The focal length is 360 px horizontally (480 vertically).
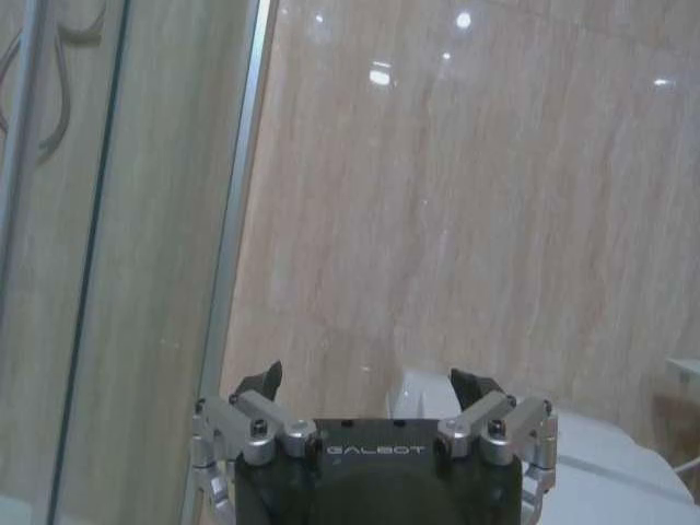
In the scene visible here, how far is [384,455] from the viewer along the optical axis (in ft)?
0.388

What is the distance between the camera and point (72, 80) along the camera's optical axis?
2.464 ft

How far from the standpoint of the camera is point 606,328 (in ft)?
2.434

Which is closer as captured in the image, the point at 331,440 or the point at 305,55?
the point at 331,440

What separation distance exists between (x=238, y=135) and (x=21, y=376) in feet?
1.953

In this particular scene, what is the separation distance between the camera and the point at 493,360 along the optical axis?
740mm

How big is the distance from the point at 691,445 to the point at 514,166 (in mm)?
570

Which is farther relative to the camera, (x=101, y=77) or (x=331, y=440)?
(x=101, y=77)

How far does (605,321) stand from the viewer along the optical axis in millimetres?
742

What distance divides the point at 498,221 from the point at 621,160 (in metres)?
0.281

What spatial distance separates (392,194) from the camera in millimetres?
739

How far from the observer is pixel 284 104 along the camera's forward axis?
755 millimetres

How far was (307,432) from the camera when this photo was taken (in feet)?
0.399

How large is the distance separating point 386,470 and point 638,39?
957mm

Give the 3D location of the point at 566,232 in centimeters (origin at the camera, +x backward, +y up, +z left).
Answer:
(-74.1, 5.6, -45.8)

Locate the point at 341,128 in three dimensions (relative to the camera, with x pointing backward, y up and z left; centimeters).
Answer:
(-75.0, 22.1, 1.9)

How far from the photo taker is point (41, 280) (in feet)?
2.441

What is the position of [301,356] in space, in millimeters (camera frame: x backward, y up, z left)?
(-728, -137, 102)

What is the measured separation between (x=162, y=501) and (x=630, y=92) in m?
1.129

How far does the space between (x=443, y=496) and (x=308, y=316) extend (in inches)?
25.19

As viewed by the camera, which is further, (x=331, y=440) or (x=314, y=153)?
(x=314, y=153)
